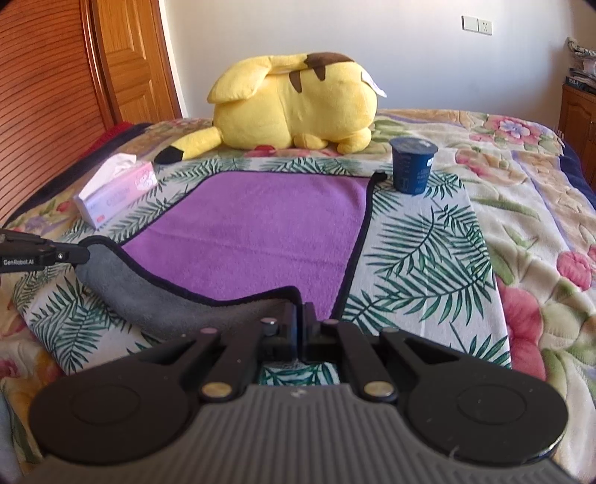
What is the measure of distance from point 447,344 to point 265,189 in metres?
0.312

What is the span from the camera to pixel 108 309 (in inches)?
9.55

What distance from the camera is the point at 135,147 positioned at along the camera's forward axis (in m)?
0.701

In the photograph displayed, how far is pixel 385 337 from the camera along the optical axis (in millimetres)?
80

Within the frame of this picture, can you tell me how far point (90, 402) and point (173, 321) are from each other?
15.7 cm

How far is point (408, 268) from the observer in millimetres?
252

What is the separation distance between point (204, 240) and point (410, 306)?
23.5 cm

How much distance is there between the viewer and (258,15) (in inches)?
45.98

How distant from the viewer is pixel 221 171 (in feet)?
1.559

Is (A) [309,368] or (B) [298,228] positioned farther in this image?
(B) [298,228]

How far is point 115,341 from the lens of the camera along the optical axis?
209mm

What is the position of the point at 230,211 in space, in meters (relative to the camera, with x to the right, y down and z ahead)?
(-0.091, -0.043, 0.357)

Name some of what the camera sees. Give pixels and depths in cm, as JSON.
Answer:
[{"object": "dark blue cup", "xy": [412, 164], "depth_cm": 32.7}]

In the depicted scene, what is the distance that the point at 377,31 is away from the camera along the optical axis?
107.8 centimetres

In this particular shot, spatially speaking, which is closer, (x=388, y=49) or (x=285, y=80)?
(x=285, y=80)

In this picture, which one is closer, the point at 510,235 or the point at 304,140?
the point at 510,235

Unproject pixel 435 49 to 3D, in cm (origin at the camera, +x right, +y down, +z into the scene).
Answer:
(70.7, -100.6, 103.4)

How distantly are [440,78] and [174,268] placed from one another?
1522mm
